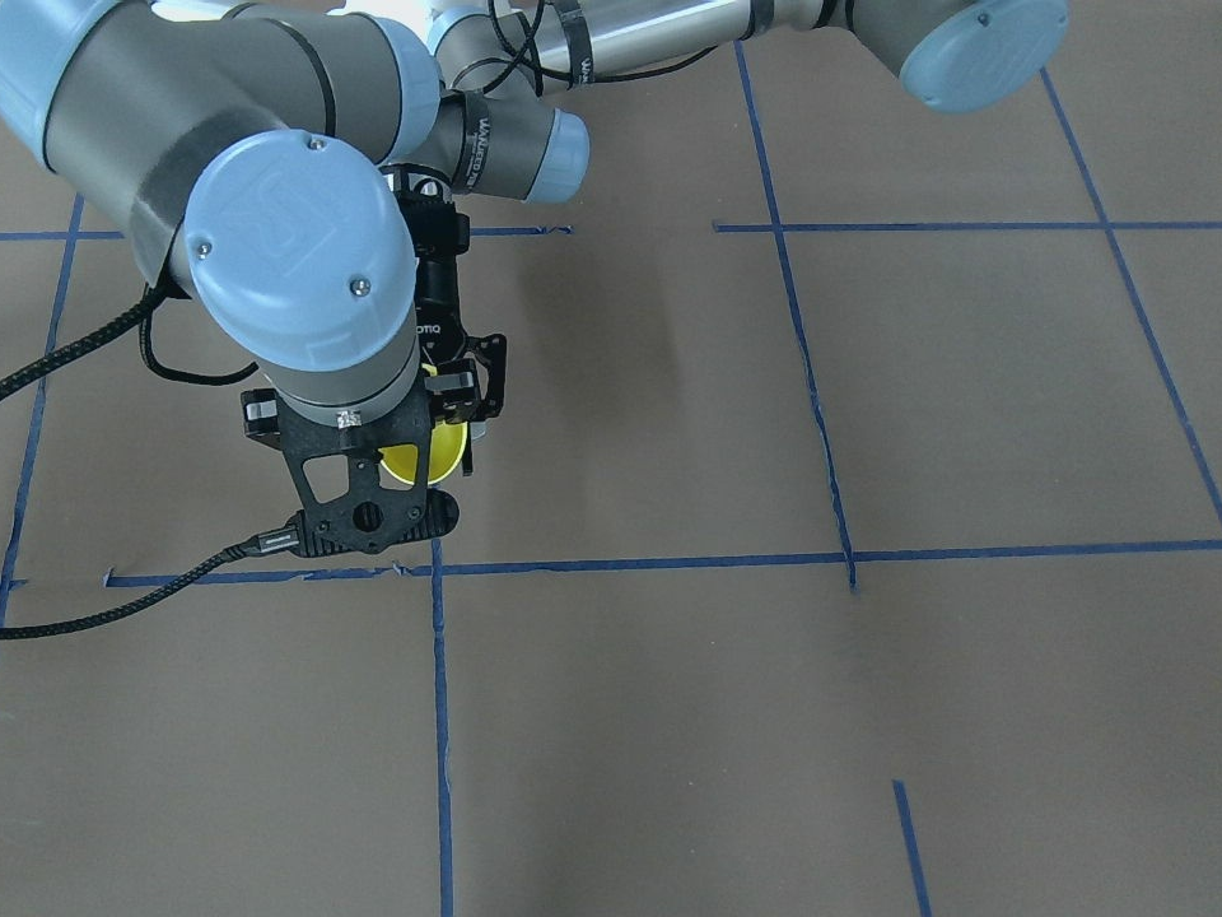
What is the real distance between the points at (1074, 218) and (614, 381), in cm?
61.8
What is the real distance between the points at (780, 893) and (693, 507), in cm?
34.9
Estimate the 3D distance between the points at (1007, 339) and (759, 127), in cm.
38.2
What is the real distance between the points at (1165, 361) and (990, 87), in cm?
44.7
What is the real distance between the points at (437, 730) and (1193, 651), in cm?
72.2
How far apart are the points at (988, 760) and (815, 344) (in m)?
0.443
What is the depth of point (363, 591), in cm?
82.2
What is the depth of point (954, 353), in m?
0.964
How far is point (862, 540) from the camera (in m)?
0.867
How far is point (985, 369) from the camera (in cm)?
95.8
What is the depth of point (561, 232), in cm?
100.7
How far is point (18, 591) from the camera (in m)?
0.812
